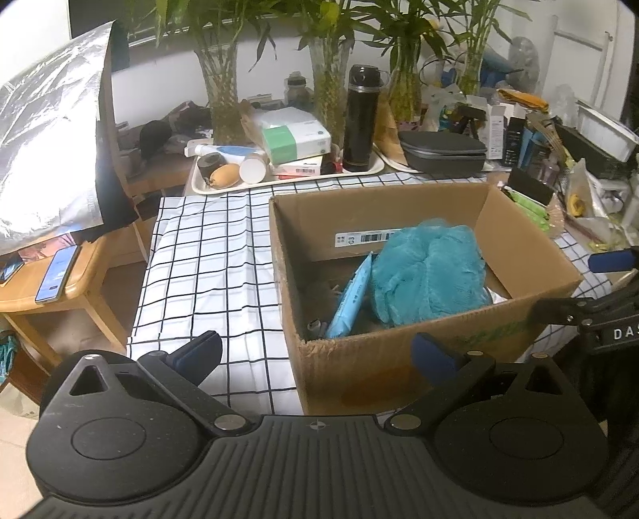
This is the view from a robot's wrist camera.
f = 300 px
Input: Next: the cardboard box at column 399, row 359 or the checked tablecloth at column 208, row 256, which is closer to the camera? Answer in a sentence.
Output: The cardboard box is nearer the lens.
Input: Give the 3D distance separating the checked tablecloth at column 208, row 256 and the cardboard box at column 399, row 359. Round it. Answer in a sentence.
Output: They're about 36 centimetres apart.
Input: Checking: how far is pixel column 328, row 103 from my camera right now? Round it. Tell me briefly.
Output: About 64 centimetres from the camera.
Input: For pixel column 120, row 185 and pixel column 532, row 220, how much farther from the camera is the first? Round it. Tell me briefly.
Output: 37 centimetres more distance.
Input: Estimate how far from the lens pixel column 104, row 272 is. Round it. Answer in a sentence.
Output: I'd estimate 52 centimetres.
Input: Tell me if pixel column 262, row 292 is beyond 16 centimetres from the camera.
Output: yes
